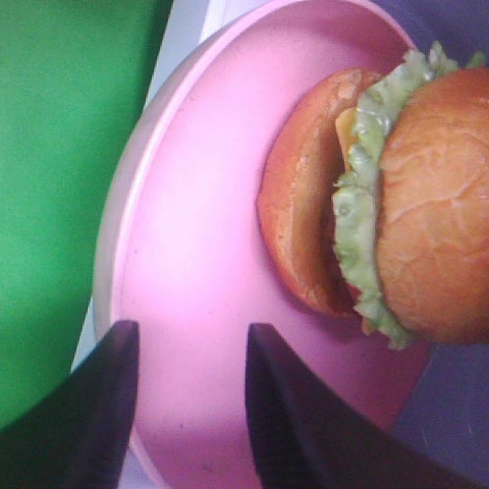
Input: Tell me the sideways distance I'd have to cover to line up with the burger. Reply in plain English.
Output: The arm's lateral step to align the jaws with the burger is 7.9 centimetres right.
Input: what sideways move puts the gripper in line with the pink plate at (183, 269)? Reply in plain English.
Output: The sideways correction needed to align the end effector with the pink plate is 0.5 centimetres left.
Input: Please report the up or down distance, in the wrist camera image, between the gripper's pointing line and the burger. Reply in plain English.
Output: The TCP, moving up or down in the tool frame to center on the burger, needs to go 3.2 centimetres up.
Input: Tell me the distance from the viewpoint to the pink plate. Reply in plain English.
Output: The pink plate has a depth from the camera of 18.9 centimetres.
